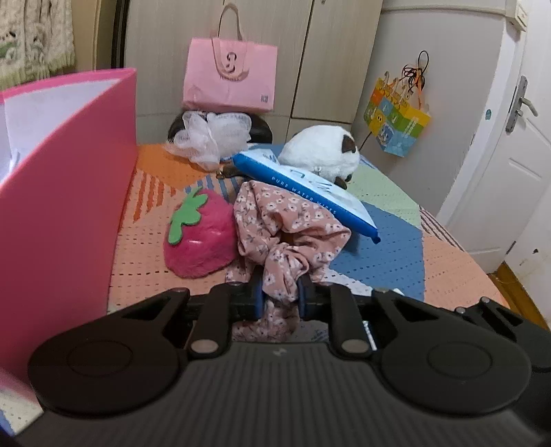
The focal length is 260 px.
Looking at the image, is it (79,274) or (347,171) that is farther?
(347,171)

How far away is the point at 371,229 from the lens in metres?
0.18

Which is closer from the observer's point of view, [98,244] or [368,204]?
[98,244]

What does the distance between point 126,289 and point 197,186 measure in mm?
136

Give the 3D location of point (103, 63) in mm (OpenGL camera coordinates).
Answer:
(-749, 638, -770)

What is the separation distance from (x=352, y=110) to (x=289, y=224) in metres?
1.19

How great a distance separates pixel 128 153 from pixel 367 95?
3.770 feet

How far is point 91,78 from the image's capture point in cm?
19.6

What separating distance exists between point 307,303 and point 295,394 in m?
0.05

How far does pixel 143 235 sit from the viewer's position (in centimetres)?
18.5

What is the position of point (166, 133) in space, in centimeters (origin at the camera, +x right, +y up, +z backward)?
(-44.4, 31.4, -92.8)

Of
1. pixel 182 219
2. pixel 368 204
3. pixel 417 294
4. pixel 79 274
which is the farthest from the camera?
pixel 368 204

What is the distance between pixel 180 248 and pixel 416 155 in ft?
3.00

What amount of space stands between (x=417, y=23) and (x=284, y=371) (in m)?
1.18

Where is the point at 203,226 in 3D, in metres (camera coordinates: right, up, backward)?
(-0.046, -0.009, -0.154)

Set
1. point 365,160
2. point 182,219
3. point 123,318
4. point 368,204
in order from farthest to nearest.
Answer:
point 365,160
point 368,204
point 182,219
point 123,318

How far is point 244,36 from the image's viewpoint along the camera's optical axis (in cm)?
79.2

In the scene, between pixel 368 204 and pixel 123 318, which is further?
pixel 368 204

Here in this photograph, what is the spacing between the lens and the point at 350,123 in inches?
47.33

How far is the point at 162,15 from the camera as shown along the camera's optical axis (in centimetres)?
63.8

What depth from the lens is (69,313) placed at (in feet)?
0.24

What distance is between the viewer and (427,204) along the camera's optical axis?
31.65 inches

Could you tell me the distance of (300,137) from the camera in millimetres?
258
